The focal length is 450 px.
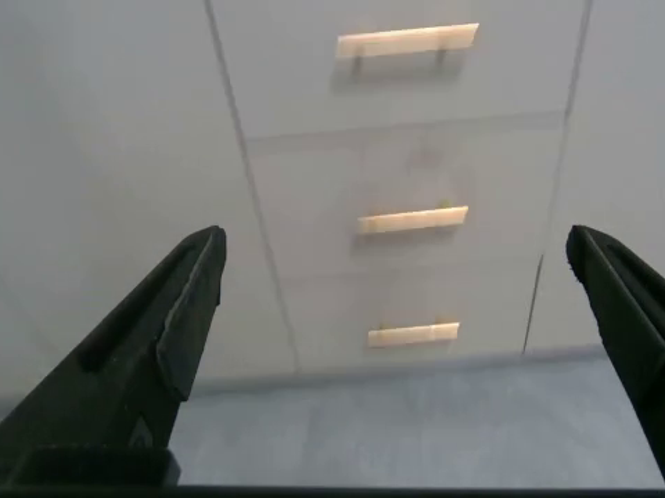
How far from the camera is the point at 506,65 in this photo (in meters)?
0.516

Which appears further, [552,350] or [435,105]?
[552,350]

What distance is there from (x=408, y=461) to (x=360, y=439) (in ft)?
0.303

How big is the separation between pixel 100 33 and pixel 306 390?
26.85 inches

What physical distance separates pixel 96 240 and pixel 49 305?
0.174 m

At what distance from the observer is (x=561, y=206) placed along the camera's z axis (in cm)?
63.5

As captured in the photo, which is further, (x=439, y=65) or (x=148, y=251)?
(x=148, y=251)

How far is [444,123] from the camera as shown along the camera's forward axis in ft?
1.833

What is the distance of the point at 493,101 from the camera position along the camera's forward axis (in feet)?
1.774

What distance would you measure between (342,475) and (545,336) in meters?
0.440

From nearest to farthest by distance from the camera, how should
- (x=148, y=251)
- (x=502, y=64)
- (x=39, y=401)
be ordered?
(x=39, y=401) < (x=502, y=64) < (x=148, y=251)

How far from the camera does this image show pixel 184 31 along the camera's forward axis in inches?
19.66

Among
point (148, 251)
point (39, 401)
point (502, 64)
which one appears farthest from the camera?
point (148, 251)

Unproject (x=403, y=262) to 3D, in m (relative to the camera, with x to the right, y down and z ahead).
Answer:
(0.112, 0.020, 0.698)

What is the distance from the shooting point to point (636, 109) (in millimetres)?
546

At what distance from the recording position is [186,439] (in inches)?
33.94

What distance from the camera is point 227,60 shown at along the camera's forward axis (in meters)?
0.517

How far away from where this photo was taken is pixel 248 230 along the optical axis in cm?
66.2

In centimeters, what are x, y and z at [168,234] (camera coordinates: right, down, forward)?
(-23.2, -2.1, 66.6)

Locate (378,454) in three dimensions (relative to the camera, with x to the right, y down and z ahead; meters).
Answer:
(0.082, 0.356, 0.782)

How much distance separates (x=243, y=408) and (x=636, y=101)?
2.699 ft

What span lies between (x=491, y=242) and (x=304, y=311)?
0.323 m
